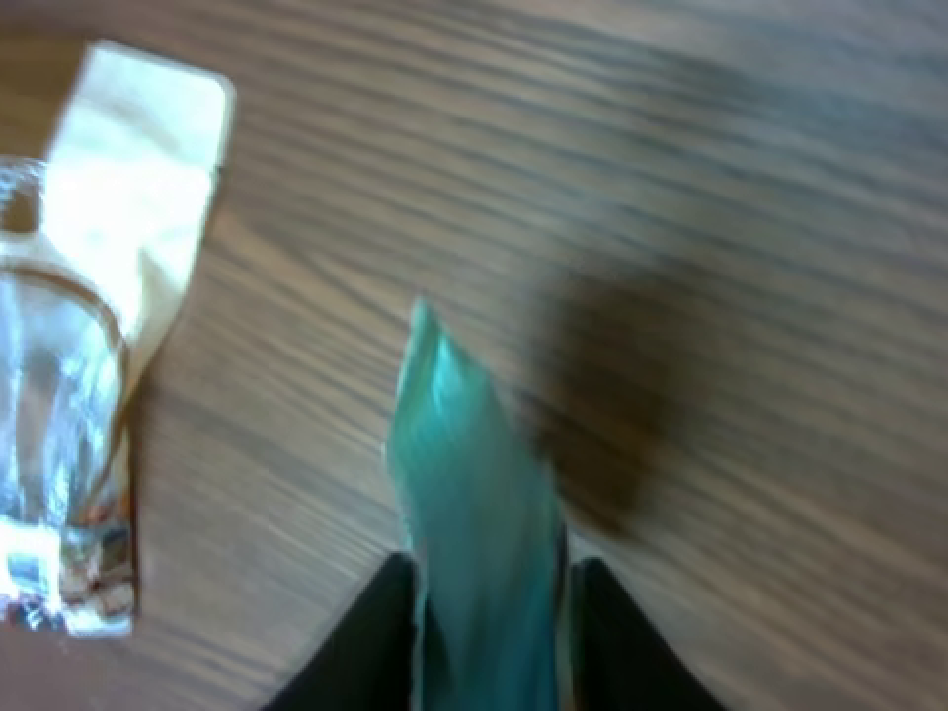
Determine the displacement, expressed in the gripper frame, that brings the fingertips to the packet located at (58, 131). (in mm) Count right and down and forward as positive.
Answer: [-138, -52, +127]
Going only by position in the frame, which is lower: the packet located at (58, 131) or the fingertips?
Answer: the fingertips
